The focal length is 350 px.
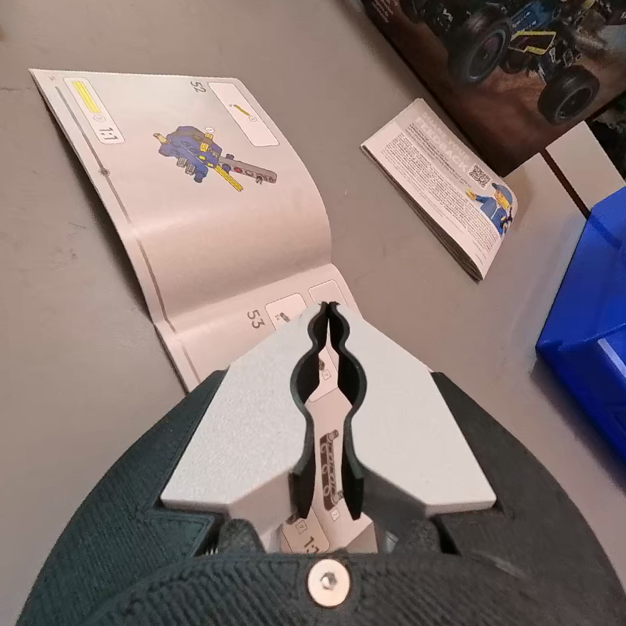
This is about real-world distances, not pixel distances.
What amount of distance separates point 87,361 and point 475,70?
343mm

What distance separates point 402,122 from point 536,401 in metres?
0.245

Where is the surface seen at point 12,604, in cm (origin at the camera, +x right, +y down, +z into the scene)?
(-9.7, 9.5, 11.3)

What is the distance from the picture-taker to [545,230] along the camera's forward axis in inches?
13.86

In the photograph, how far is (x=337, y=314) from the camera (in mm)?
122

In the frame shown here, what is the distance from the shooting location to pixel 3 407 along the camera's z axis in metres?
0.130

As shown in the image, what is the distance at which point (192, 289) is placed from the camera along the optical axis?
166 mm

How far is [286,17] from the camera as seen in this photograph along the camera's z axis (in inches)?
10.58

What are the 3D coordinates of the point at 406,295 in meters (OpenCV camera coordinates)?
(0.064, -0.011, 0.237)

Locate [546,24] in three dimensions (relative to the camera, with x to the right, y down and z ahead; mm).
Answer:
(165, -200, 254)

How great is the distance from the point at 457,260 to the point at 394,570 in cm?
25.8

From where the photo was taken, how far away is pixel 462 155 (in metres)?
0.309

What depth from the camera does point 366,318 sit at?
0.216 m

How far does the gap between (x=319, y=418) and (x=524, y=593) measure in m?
0.138

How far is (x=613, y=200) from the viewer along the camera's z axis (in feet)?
1.273

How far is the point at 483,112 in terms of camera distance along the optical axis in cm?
30.9

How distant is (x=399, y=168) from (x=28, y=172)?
0.219 meters

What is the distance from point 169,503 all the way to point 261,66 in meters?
0.263
